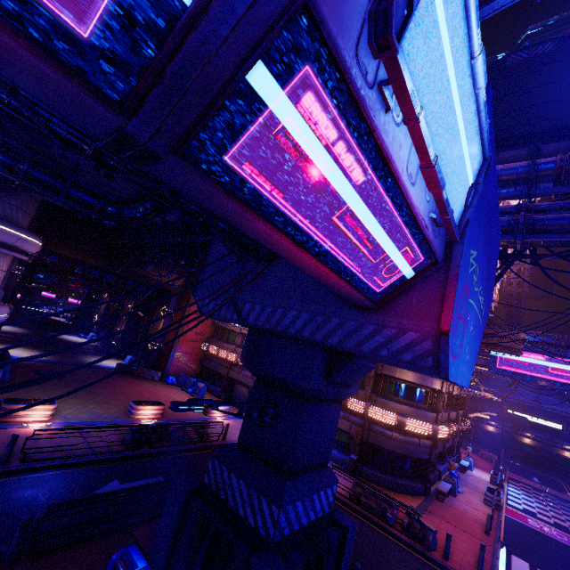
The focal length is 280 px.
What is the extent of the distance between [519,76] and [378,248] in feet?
40.0

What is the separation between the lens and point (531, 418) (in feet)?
106

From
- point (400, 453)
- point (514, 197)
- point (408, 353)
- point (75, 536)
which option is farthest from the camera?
point (400, 453)

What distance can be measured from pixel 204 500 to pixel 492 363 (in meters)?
40.8

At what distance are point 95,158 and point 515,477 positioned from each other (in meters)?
47.3

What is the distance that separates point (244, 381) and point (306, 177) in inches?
1081

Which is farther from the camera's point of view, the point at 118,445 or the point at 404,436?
the point at 404,436

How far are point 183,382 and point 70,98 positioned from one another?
31.4m

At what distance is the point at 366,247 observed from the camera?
423 cm

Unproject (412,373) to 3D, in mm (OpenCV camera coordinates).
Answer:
(8969, 6219, 20000)

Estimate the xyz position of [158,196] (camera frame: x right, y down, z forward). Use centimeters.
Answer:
(-290, -202, 651)

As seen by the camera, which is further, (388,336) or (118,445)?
(118,445)

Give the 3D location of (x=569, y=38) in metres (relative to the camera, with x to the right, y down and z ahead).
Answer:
(9.23, -7.99, 9.24)

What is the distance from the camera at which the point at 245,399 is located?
2792cm

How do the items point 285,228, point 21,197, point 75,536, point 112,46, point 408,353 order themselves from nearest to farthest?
point 112,46 → point 285,228 → point 408,353 → point 75,536 → point 21,197

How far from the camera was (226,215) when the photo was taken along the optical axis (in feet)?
10.3

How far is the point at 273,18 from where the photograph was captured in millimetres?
1877

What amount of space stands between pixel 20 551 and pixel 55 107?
1148 centimetres

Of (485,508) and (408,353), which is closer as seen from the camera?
(408,353)

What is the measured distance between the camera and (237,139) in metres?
2.44

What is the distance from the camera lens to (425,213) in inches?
164

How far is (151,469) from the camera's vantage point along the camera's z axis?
44.4 feet

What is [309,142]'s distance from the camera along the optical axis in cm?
269
